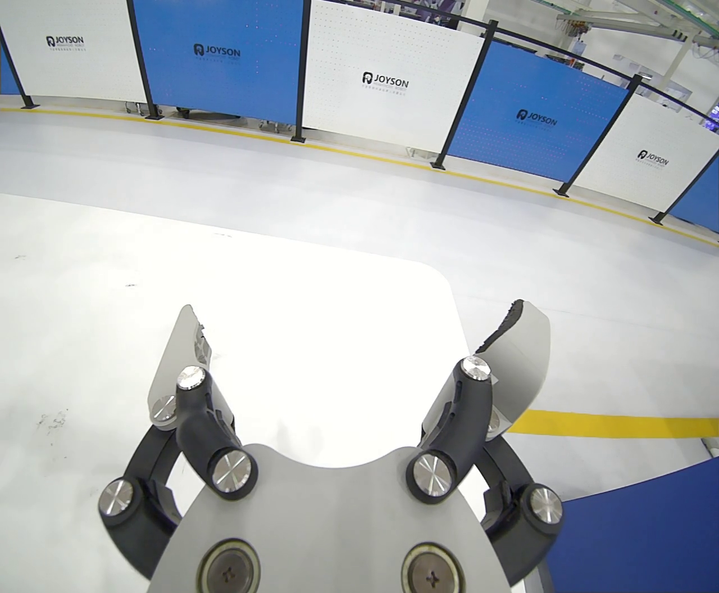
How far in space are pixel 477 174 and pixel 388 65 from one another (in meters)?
1.359

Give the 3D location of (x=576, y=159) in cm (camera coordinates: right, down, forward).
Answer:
(244.1, -135.8, 252.2)

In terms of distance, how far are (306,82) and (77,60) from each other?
6.406ft

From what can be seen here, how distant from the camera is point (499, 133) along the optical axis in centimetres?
239.1

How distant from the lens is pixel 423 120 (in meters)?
2.340

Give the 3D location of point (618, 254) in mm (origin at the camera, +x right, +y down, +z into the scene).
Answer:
(2434, -323, 2117)

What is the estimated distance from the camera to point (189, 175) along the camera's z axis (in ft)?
5.952

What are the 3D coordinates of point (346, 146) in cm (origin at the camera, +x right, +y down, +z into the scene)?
(4.7, -140.9, 258.0)

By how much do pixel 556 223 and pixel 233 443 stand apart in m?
3.071

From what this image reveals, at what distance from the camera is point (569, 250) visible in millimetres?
2014

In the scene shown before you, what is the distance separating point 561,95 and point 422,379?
10.550 feet

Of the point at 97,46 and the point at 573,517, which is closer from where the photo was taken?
the point at 573,517

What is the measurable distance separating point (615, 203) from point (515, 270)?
8.565 feet

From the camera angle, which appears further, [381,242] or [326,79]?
[326,79]

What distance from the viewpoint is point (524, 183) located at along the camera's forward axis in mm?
2807

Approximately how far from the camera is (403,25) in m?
1.877

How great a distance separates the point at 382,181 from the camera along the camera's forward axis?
2.211 meters

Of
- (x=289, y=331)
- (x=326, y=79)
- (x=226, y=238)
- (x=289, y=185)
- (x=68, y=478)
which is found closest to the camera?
(x=68, y=478)

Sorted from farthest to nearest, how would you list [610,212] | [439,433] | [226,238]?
1. [610,212]
2. [226,238]
3. [439,433]

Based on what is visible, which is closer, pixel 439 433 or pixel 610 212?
pixel 439 433

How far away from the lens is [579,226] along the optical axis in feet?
7.710

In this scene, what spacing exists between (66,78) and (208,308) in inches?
135.96

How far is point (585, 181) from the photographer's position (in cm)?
269.4
